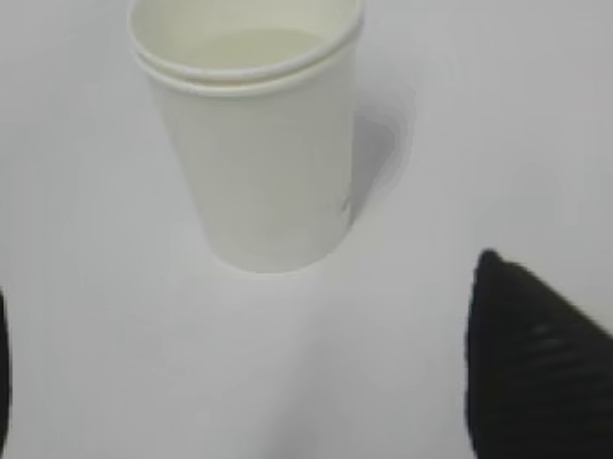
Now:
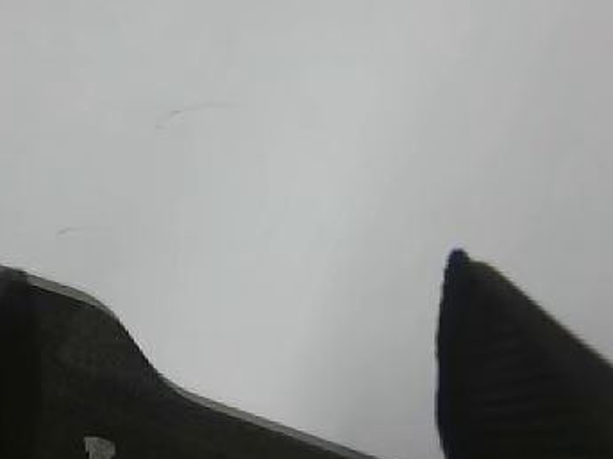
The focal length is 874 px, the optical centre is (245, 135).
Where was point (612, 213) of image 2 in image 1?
out of view
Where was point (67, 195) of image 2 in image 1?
out of view
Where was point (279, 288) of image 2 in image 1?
out of view
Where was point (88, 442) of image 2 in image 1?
out of view
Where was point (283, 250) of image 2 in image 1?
out of view
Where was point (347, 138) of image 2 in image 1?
out of view
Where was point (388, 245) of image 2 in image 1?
out of view
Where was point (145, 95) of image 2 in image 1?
out of view
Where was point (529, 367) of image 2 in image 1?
on the gripper
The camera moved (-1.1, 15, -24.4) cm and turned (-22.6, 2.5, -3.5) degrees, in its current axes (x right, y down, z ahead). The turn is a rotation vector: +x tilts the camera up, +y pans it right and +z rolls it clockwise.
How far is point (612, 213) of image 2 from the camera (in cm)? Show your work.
Same point in image 1: out of view, so can't triangulate
Depth ≈ 36.9 cm
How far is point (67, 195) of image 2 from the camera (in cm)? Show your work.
Same point in image 1: out of view, so can't triangulate
Depth ≈ 39.6 cm
